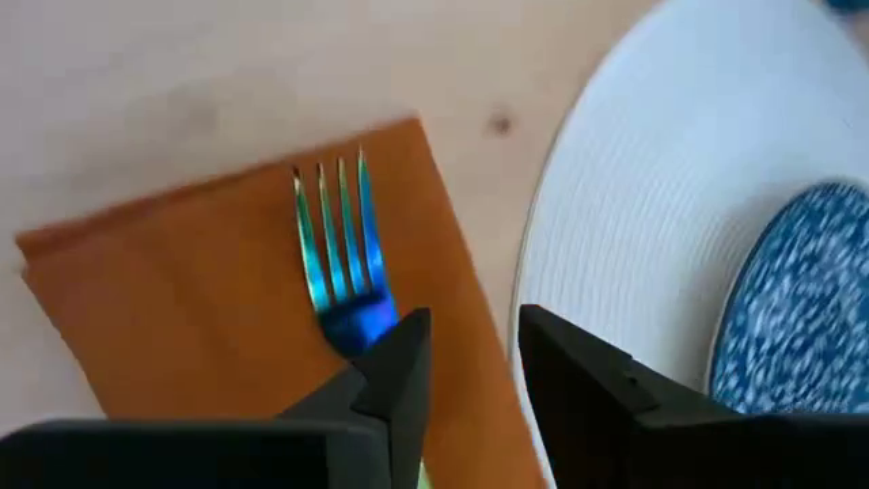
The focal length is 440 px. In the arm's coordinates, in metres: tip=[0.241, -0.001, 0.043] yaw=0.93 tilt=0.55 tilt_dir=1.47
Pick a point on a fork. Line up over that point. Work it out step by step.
Fork: pixel (357, 314)
Going straight down, the gripper lands at: (407, 296)
Error right in the image ≈ -0.018 m
Error up in the image ≈ -0.004 m
Image right, in the arm's axes = (cos(yaw), sin(yaw)) = (cos(0.93), sin(0.93)) = (0.598, 0.802)
Image up, in the arm's axes = (-sin(yaw), cos(yaw)) = (-0.802, 0.598)
Move = error right × image right + error up × image up = -0.018 × (0.598, 0.802) + (-0.004) × (-0.802, 0.598) = (-0.008, -0.017) m
New position = tip + move = (0.241, -0.001) + (-0.008, -0.017) = (0.233, -0.018) m
Distance to move = √((-0.008)² + (-0.017)²) = 0.019 m
Lined up before the move (within 0.02 m)? 0.019 < 0.02, so yes
